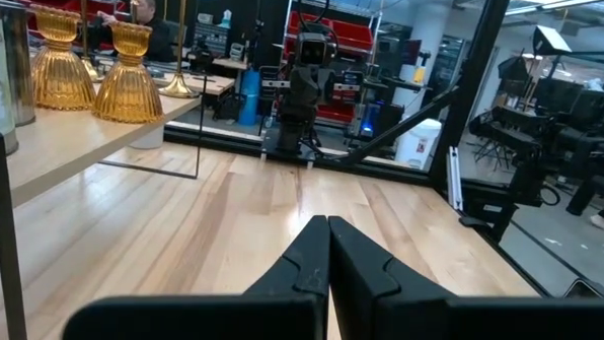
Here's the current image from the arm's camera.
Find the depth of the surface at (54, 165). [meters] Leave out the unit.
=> 0.207
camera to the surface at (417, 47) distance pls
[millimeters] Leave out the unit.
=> 3603
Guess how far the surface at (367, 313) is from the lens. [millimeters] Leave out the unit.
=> 64
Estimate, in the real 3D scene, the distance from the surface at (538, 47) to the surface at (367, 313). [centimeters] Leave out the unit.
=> 411.8
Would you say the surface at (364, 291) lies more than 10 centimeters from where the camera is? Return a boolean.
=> false
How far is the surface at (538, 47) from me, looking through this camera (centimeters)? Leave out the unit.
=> 324.0
